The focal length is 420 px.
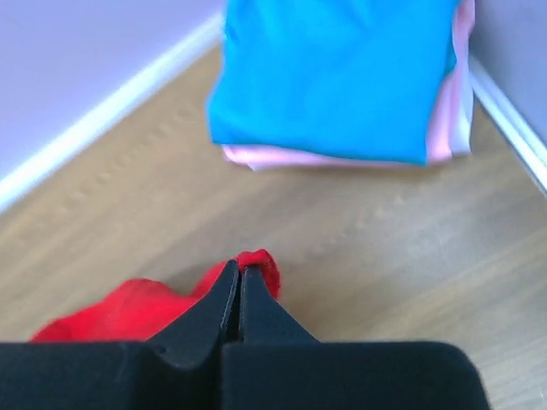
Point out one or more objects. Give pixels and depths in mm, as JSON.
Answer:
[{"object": "folded teal t-shirt", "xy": [341, 58], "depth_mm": 389}]

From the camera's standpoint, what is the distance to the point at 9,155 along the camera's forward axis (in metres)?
0.58

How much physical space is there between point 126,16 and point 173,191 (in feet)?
0.69

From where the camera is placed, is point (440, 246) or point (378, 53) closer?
point (378, 53)

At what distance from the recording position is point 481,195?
0.40 metres

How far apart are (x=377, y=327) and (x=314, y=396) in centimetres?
40.9

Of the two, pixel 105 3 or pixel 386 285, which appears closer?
pixel 386 285

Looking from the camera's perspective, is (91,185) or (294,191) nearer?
(294,191)

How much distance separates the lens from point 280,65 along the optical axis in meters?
0.43

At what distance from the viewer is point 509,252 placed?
1.262ft

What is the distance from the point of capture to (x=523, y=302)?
375mm

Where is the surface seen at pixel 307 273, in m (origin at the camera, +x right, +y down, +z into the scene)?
(0.037, 0.074, 0.445)

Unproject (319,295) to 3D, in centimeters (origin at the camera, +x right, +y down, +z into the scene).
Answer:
(4.8, 9.5, 43.7)

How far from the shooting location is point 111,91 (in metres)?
0.57

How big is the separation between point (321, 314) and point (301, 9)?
314mm

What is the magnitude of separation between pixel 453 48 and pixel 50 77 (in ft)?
1.49

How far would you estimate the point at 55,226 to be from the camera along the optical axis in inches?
22.80

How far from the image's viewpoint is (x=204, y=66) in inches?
21.03
